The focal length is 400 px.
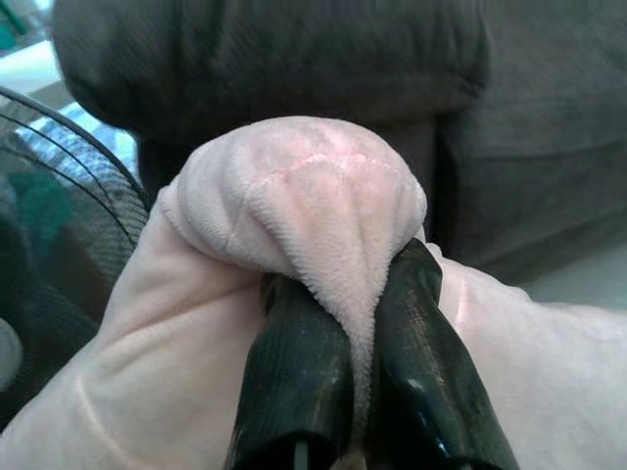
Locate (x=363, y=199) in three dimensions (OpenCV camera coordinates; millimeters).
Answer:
(8, -6, 69)

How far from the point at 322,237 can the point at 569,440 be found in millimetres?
117

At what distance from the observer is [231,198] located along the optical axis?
7.3 cm

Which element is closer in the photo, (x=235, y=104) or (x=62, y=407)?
(x=62, y=407)

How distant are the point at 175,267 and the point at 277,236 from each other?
0.057 metres

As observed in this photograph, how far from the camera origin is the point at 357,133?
8.2cm

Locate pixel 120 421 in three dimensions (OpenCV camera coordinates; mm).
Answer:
(-56, 55, 113)

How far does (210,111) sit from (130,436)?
6.16 inches

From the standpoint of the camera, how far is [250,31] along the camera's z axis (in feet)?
0.623

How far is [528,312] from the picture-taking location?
14.1 centimetres

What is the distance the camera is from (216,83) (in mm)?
199

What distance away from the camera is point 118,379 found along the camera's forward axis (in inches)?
4.51

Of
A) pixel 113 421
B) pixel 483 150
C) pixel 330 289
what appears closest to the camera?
pixel 330 289

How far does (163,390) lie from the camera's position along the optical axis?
4.39 inches

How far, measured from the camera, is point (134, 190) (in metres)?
0.345

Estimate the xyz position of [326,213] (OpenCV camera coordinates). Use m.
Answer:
(0.002, -0.003, 0.066)

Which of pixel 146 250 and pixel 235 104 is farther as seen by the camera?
pixel 235 104

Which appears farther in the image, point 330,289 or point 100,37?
point 100,37

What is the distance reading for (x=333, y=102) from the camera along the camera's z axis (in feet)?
0.729

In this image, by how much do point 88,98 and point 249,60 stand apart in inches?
3.37

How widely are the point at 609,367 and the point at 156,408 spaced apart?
0.474ft

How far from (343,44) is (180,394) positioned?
0.177 meters

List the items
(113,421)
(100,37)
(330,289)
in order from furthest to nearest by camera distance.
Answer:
(100,37) > (113,421) > (330,289)
